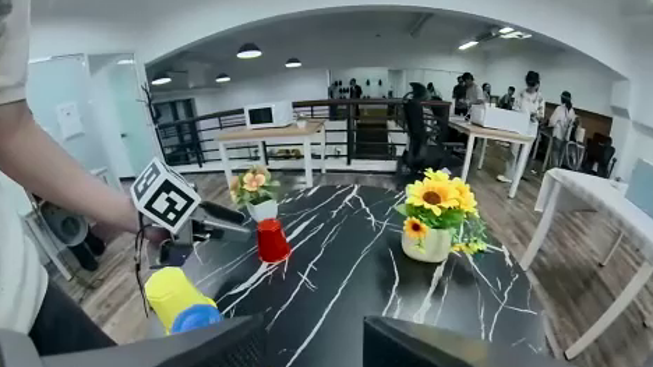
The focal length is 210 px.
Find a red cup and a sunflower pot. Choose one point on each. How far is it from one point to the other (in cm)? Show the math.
Red cup: at (272, 243), depth ≈ 43.1 cm
Sunflower pot: at (434, 247), depth ≈ 38.1 cm
Offset in the image plane ≈ 32.4 cm
Depth offset = 43.1 - 38.1 = 5.0 cm
Straight-line distance = √(offset in the image plane² + depth offset²) = √(32.4² + 5.0²) = 32.8 cm
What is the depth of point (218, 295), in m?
0.374
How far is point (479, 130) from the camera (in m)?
1.926
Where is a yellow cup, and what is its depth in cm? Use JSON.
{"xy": [170, 292], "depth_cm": 19.2}
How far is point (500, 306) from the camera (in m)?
0.289
